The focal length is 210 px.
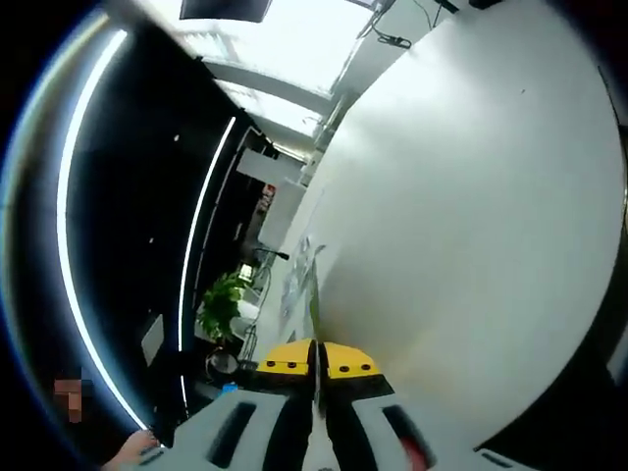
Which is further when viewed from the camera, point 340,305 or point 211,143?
point 211,143

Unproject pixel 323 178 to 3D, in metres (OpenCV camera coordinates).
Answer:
(-0.008, -0.207, 0.655)

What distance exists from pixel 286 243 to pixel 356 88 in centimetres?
141.9

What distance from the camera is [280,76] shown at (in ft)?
5.119

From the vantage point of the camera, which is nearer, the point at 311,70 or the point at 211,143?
the point at 311,70

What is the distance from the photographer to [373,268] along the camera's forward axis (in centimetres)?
16.0

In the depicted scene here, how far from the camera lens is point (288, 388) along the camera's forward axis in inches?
2.48

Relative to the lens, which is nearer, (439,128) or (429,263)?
(429,263)

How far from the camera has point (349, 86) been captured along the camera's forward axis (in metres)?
1.382

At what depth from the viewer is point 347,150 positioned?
0.456m

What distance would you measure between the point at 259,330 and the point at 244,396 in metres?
0.741

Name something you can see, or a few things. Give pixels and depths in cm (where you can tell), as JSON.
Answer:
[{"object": "tabletop", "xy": [461, 196], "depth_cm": 9.5}, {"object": "thin sheet packet", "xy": [313, 294]}, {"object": "long ceiling light strip", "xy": [190, 235]}, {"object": "green plant", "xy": [224, 304], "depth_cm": 87.6}]

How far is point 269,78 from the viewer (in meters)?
1.635

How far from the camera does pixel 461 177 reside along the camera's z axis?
0.099 m

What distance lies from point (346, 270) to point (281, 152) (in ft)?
19.542

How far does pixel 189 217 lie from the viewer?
334.3 cm

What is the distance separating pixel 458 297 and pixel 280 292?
0.533 metres

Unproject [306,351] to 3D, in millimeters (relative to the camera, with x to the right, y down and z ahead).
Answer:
(-9, 54, 92)
